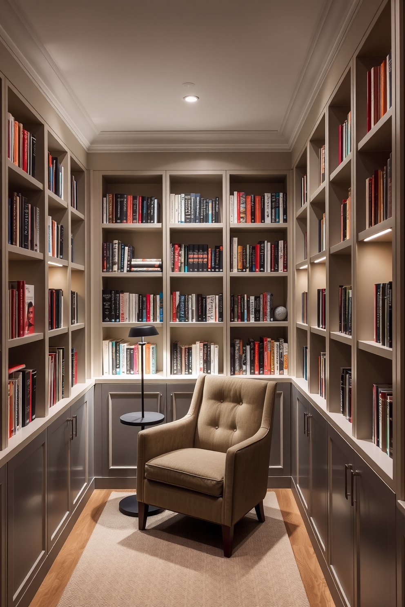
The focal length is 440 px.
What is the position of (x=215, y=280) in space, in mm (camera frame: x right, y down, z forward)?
(117, -207, 3881)

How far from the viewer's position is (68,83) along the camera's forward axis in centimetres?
263

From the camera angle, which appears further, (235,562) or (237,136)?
(237,136)

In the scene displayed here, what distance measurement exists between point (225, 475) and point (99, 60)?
2.41 meters

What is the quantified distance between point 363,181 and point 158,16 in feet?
3.92

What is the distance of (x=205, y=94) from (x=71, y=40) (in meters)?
0.91

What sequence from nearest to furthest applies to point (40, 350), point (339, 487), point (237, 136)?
point (339, 487)
point (40, 350)
point (237, 136)

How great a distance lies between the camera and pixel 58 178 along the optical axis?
2.86 metres

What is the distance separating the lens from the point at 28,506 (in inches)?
83.5

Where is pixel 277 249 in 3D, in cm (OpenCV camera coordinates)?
(62, -45, 366)

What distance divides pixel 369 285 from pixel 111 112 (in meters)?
2.19

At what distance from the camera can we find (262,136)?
3475 millimetres

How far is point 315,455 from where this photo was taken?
264cm

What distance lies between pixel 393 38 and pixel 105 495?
11.1 feet

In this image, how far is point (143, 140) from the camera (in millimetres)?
3508

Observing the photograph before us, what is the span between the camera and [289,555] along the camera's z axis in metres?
2.58

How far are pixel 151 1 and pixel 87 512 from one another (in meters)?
3.11

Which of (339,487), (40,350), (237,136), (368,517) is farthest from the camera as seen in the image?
(237,136)

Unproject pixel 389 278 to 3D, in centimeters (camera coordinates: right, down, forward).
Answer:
(81, -11, 190)

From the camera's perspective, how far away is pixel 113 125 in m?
3.29

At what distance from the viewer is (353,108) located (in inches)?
75.3

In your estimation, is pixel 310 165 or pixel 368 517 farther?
pixel 310 165

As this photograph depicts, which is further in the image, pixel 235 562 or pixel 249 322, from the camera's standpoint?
pixel 249 322
